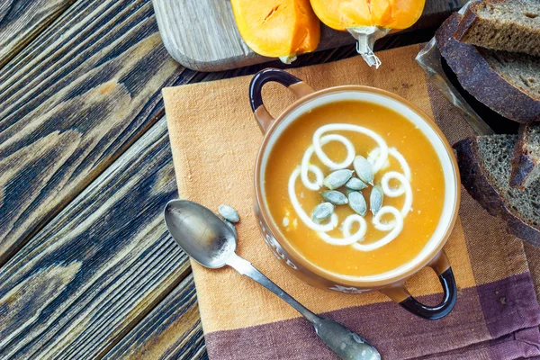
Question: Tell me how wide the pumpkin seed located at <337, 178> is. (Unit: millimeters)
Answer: 11 millimetres

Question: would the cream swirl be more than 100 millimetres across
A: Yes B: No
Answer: B

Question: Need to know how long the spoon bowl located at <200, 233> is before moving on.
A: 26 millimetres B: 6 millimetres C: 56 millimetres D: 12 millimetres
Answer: C

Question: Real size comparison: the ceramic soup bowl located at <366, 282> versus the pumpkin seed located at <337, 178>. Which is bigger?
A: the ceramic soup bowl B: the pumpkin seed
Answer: A

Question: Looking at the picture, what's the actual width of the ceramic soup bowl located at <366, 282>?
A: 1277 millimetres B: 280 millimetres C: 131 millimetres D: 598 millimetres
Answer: C

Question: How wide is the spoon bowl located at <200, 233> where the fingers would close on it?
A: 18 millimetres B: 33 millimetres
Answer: B

